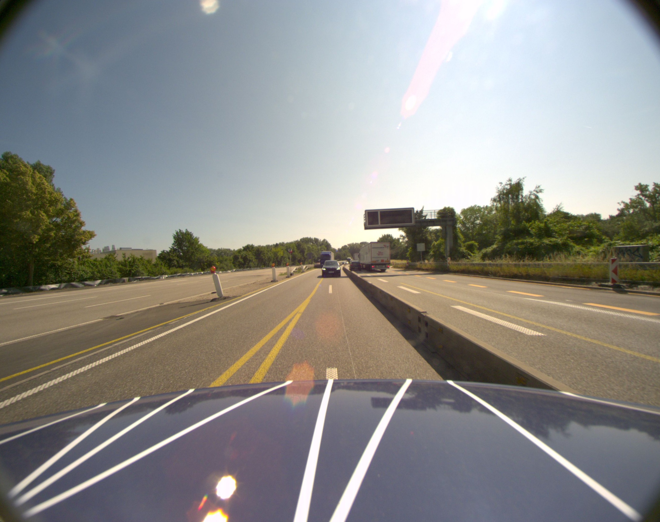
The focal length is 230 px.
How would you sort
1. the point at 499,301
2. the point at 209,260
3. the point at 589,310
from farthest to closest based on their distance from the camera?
1. the point at 209,260
2. the point at 499,301
3. the point at 589,310

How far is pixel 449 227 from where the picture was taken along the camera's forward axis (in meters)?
26.7

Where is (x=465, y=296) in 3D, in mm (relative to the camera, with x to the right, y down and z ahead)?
(5743, 1391, 9925)

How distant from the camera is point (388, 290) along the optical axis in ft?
41.4

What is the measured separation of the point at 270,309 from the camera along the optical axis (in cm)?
828

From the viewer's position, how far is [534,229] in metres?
20.6

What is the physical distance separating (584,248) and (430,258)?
51.5 feet

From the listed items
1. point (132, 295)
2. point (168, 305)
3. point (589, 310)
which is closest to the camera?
point (589, 310)

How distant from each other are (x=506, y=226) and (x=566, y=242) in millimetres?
7369

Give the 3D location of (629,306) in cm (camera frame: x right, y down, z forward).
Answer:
(903, 128, 701)

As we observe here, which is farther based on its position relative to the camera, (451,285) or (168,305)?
(451,285)

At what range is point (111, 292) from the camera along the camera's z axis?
1904 cm

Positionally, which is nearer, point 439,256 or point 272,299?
point 272,299

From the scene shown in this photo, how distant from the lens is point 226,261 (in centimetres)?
6274

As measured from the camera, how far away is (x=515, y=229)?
22930mm

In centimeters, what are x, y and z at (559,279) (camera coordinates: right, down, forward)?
(1175, 84, 1192)

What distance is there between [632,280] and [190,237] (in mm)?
83716

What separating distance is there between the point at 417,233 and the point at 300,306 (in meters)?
31.3

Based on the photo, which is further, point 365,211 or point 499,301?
point 365,211

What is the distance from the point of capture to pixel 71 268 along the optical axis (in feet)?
84.6

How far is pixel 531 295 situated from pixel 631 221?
9169 centimetres

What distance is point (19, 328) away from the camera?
8.17 metres

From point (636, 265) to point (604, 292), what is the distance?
376 cm
